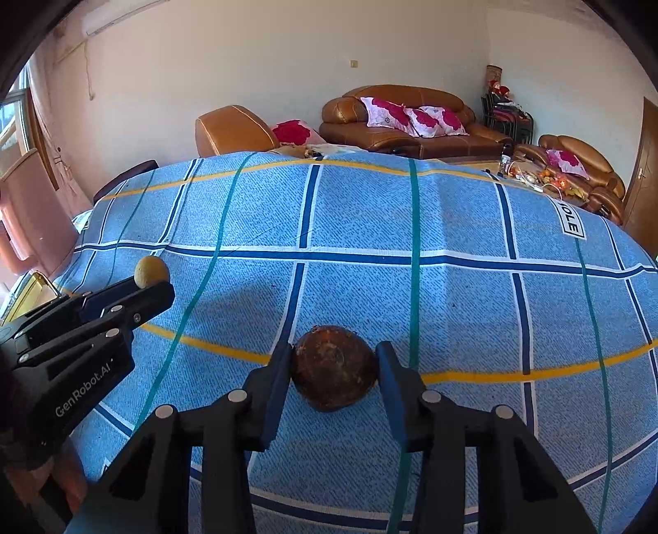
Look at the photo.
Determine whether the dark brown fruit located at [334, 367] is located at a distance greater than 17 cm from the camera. no
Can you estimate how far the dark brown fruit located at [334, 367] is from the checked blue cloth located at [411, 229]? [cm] They're about 11.0 cm apart.
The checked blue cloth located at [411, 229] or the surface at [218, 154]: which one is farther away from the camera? I think the surface at [218, 154].
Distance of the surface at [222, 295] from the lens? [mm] I'd say 171 mm.
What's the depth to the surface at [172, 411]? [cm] I'd say 6.0 cm.
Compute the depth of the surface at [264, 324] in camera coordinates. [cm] Looks like 15.8 cm.
